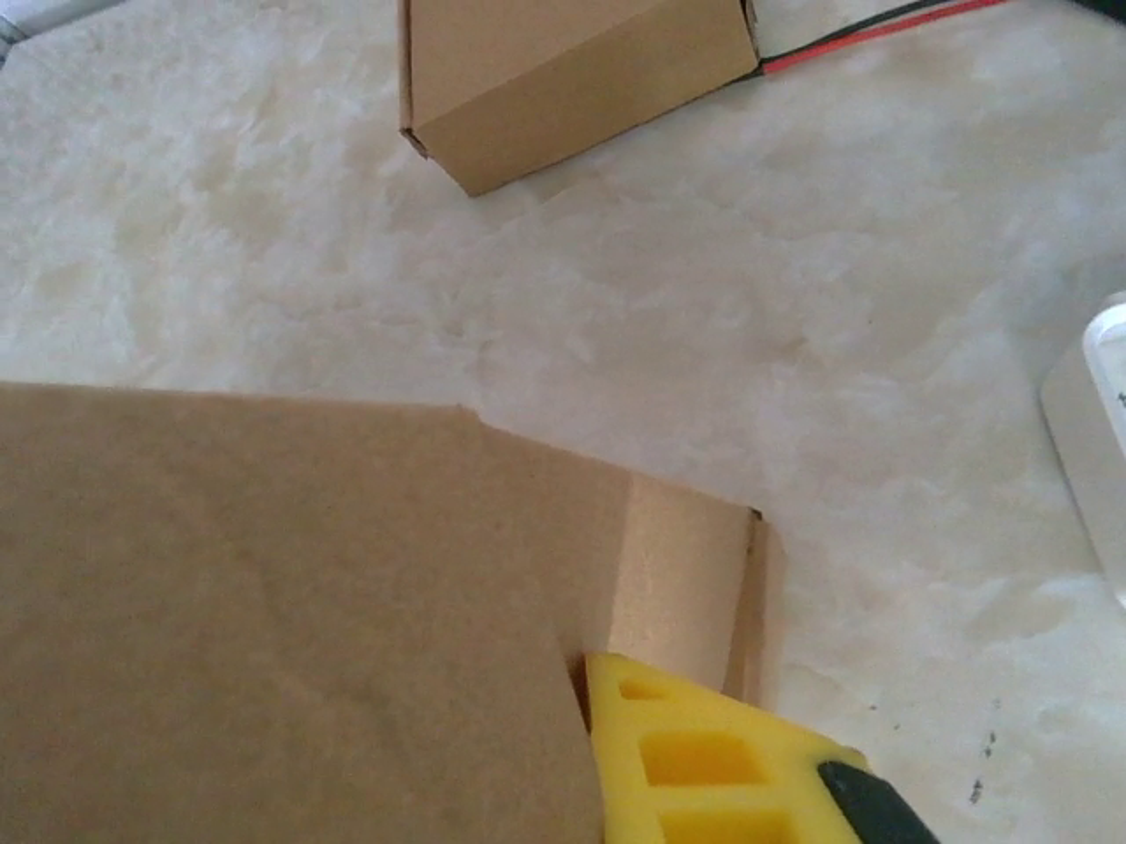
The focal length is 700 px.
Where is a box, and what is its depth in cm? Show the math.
Location: (514, 87)
Edges: (402, 97), (695, 97)
Size in the image = 695 - 402 = 293 px
Physical size: about 13.3 cm
Depth = focal length * physical size / size in the image = 700 * 13.3 / 293 = 31.8 cm
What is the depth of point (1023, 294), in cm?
23.5
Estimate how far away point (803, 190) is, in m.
0.28
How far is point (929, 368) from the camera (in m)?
0.24
